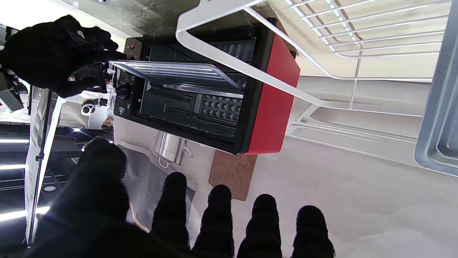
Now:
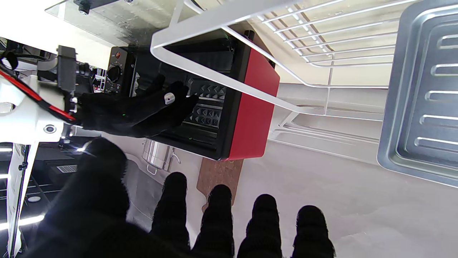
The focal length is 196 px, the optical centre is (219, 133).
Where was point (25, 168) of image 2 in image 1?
[41, 159]
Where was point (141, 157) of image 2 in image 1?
[152, 150]
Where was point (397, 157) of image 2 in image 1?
[438, 154]
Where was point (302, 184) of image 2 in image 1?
[318, 181]
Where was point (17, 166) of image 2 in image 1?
[34, 157]
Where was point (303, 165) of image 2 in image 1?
[321, 161]
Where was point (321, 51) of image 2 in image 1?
[349, 40]
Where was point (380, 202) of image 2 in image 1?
[403, 203]
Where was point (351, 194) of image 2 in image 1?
[372, 193]
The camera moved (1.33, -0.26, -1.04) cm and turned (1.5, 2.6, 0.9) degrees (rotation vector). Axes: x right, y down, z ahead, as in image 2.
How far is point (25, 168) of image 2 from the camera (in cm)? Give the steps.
Same point in image 1: (41, 159)
Lens distortion: small
With the camera's turn undone = (41, 159) rotated by (-1.5, -2.6, -0.9) degrees = (24, 169)
Disparity in x = 24 - 25 = -1 px, too small to triangulate
Estimated depth ≈ 92.0 cm
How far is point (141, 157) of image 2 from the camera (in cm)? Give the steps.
Same point in image 1: (152, 150)
Lens distortion: small
With the camera's turn undone = (152, 150) rotated by (-1.5, -2.6, -0.9) degrees = (142, 157)
Disparity in x = 142 - 141 = 1 px, too small to triangulate
Estimated depth ≈ 87.7 cm
